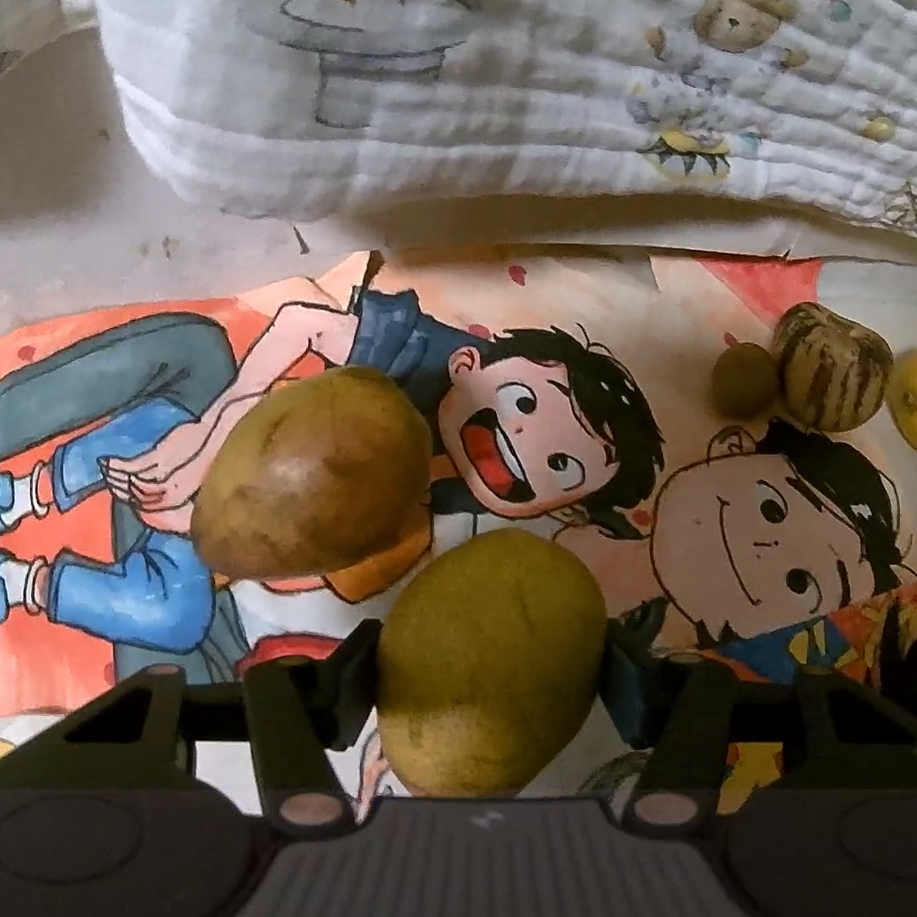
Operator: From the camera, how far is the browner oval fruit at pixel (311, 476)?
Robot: approximately 13.9 cm
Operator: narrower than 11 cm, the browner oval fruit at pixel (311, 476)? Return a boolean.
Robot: true
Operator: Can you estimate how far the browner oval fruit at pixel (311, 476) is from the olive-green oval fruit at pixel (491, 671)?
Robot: approximately 6.3 cm
